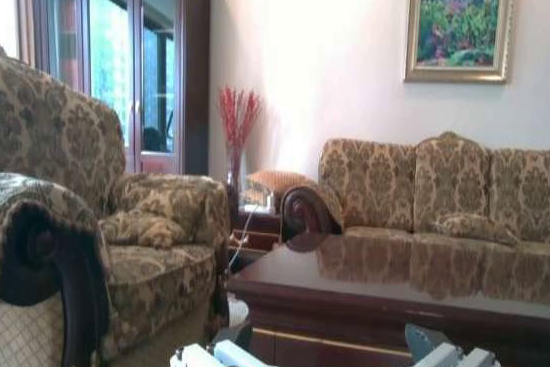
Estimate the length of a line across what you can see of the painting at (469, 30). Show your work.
True size ≈ 78.9 cm
Edges: (408, 29), (510, 32)
Size in the image = sqrt((510 - 408)^2 + (32 - 29)^2) = 102 px
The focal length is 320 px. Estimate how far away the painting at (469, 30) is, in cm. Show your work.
Distance from the camera = focal length * true size / size in the image = 320 * 78.9 / 102 = 247.5 cm
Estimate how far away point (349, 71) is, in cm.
283.2
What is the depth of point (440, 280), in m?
0.929
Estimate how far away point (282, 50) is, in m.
2.928
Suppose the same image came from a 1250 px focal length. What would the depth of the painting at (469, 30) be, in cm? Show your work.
Distance from the camera = focal length * true size / size in the image = 1250 * 78.9 / 102 = 966.9 cm
